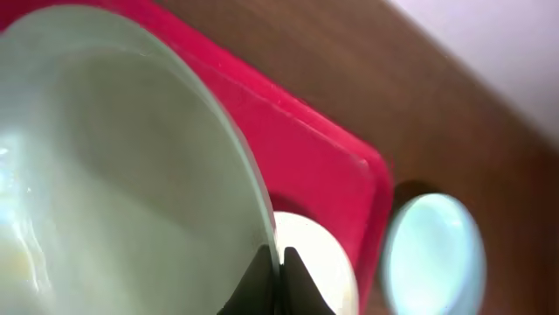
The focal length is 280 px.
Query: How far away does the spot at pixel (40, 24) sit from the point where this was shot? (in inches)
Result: 4.6
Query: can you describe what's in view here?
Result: there's a red tray on a dark brown surface, with a big pale, shiny rounded object filling the left side and a white round item near the tray's corner. a light blue-ish rounded object sits to the right of the tray, and the dark gripper tips poke in at the bottom. the right side of the view is pretty blurry.
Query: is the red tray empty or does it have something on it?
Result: has something on it
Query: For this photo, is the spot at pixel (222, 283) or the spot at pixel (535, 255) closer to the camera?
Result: spot at pixel (222, 283)
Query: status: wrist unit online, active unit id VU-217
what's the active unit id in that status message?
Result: the active unit id is VU-217.
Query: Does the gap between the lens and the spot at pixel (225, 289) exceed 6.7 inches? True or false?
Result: False.
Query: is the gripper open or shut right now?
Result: it looks closed, with its dark tips together at the bottom edge.
